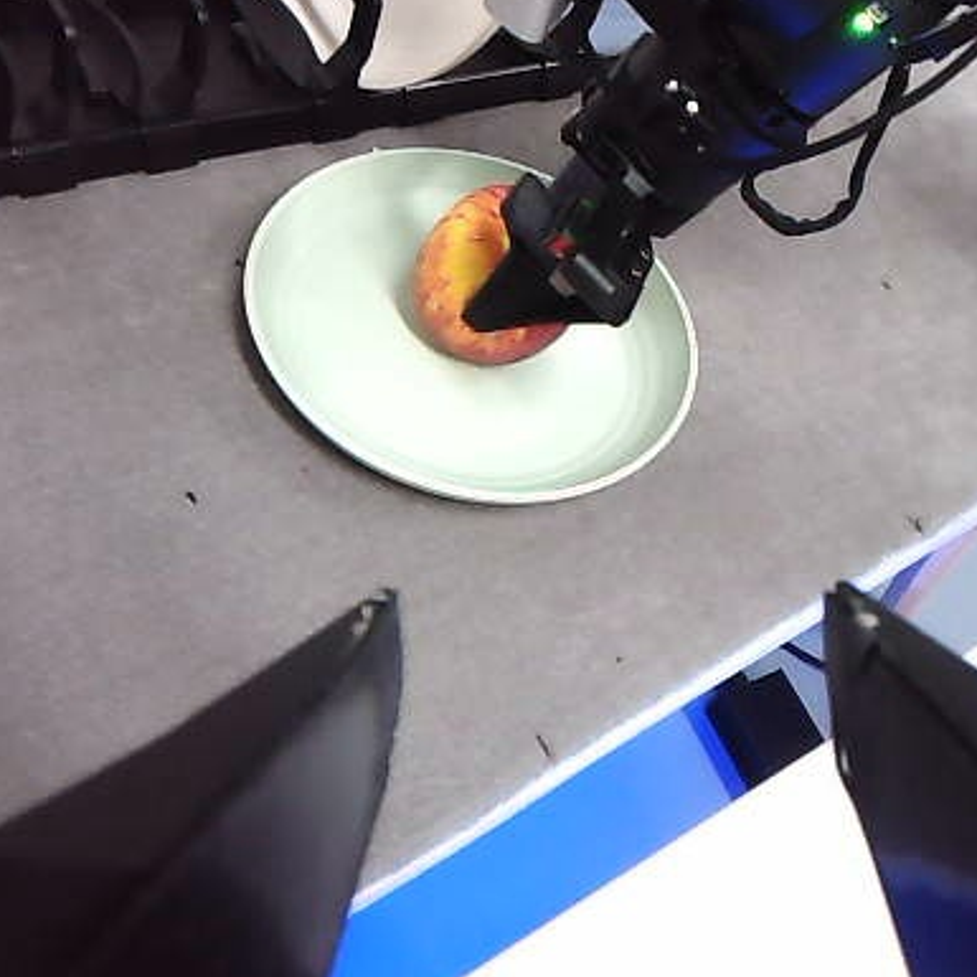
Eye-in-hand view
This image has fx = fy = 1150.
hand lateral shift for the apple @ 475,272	6 centimetres to the left
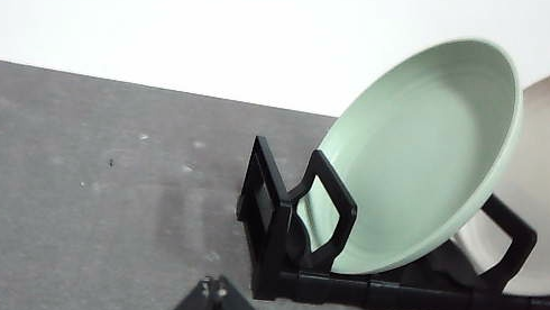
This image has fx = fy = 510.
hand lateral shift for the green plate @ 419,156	16 centimetres to the right
